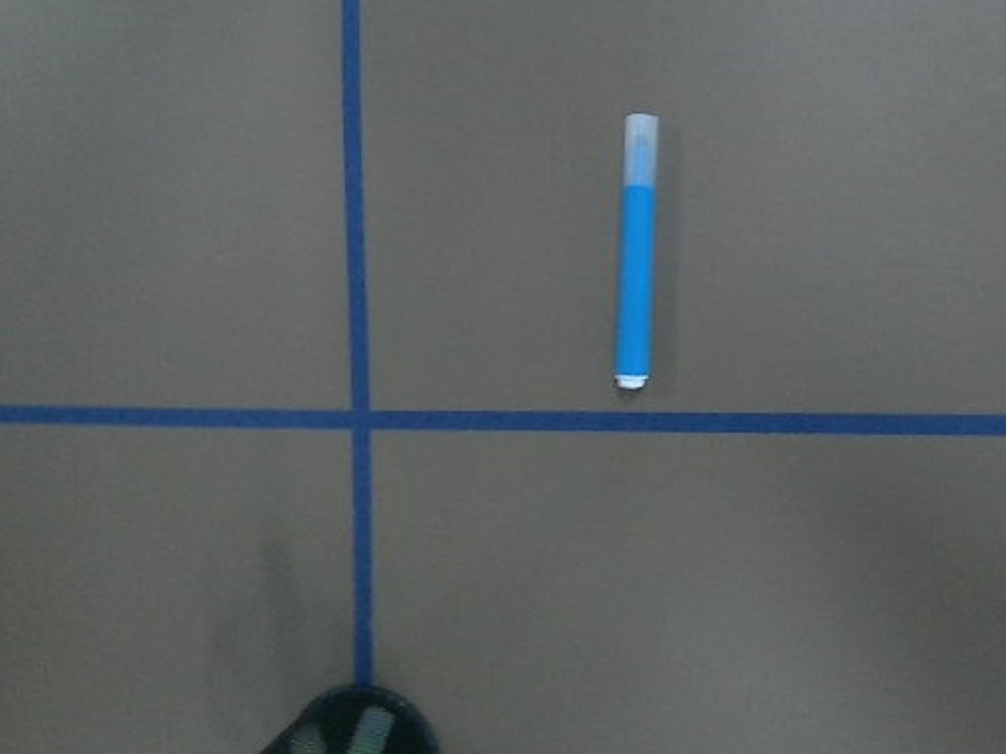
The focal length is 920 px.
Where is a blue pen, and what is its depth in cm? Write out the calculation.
Location: (641, 126)
Endpoints: (631, 388), (642, 115)
Size in the image = √((642 - 631)² + (388 - 115)²) = 273 px
True size ≈ 13.1 cm
Distance from the camera = focal length × true size / size in the image = 920 × 13.1 / 273 = 44.1 cm
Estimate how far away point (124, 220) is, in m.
0.487
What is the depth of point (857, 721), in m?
0.432
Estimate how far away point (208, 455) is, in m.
0.478
